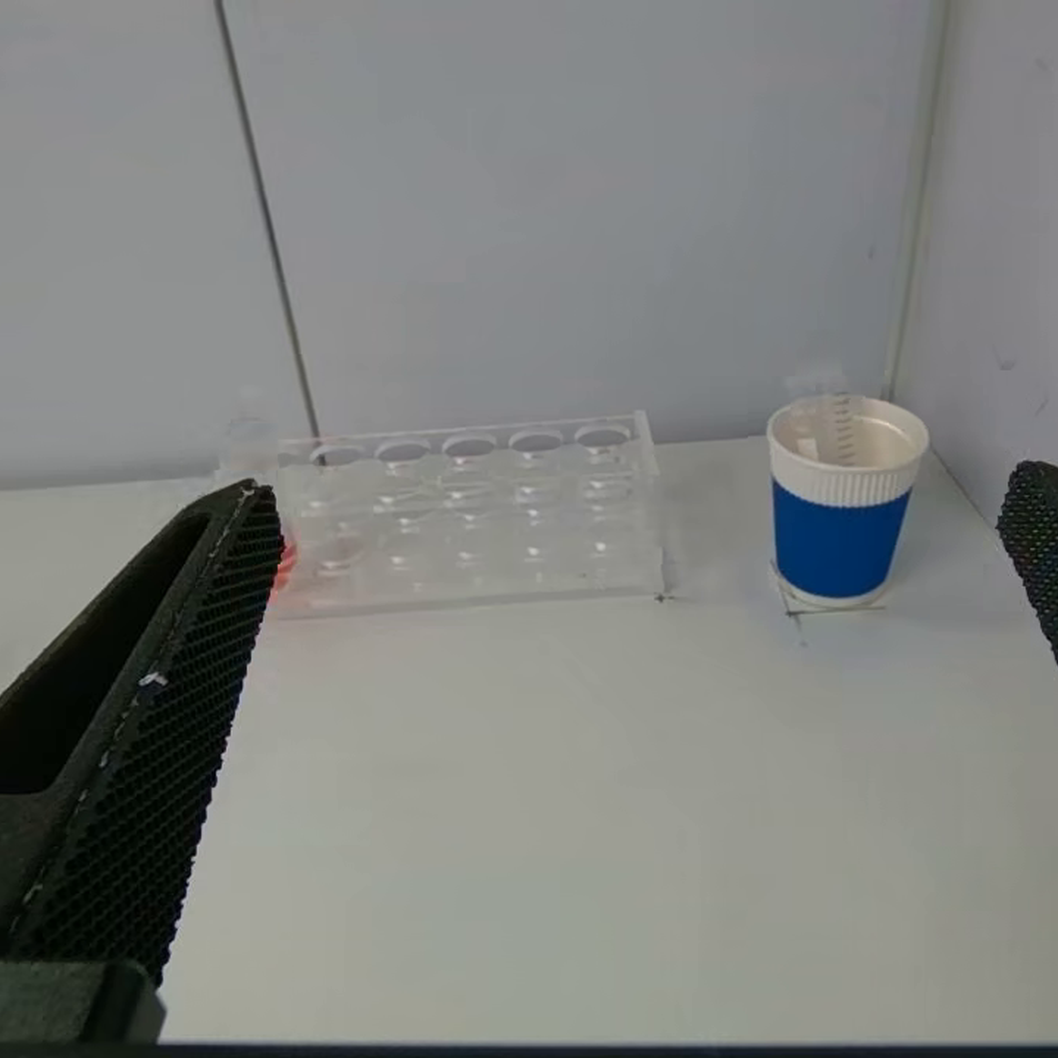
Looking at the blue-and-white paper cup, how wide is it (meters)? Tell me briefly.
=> Around 0.064 m, I'd say.
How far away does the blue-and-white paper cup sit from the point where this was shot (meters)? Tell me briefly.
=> 0.448 m or so.
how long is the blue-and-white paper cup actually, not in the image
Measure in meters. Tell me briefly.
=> Around 0.106 m, longest side.
